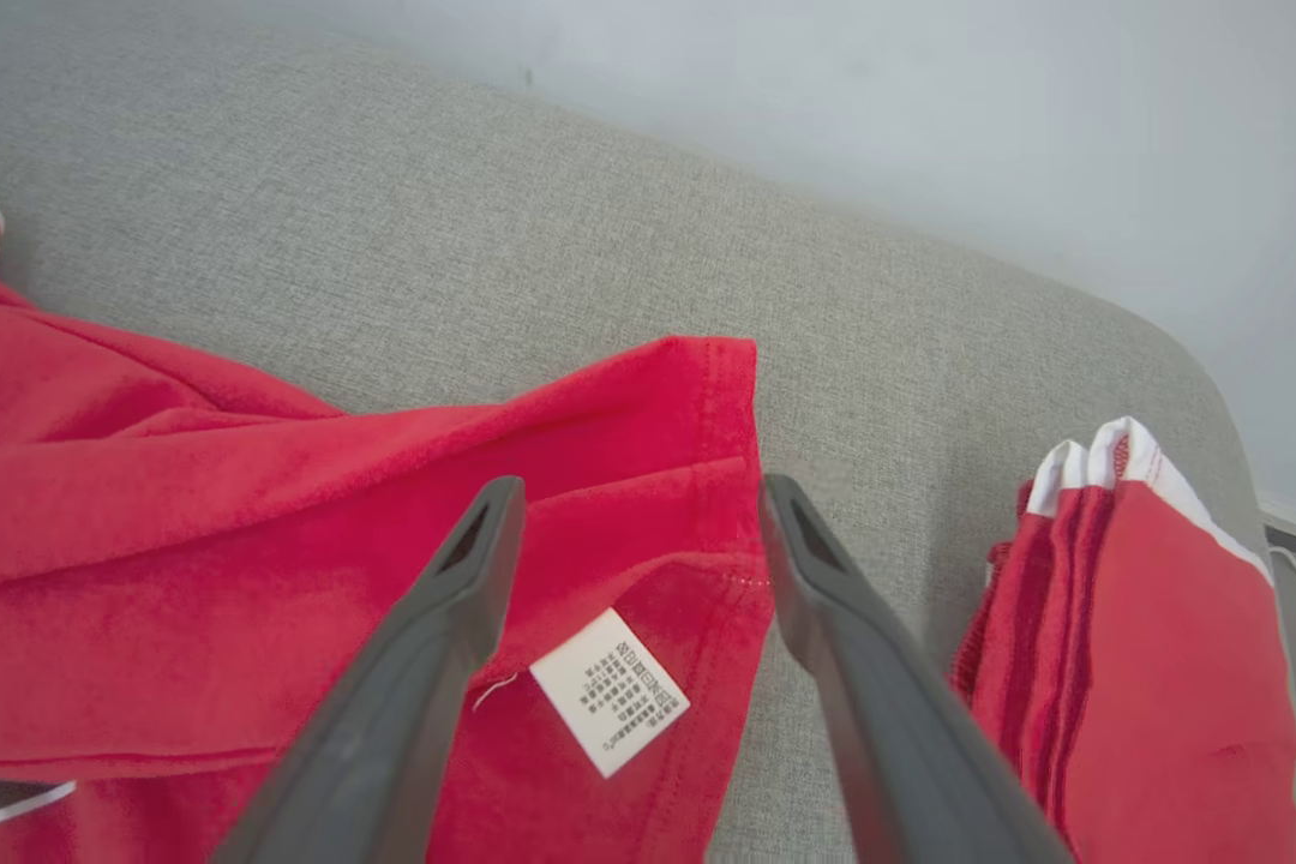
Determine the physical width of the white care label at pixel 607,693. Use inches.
1.0 in wide.
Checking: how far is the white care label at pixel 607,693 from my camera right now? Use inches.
It's roughly 5.3 in from the lens.
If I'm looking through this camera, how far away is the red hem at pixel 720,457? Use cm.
The red hem at pixel 720,457 sits about 18.7 cm away.
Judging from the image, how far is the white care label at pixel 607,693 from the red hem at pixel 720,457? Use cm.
They're about 7.9 cm apart.
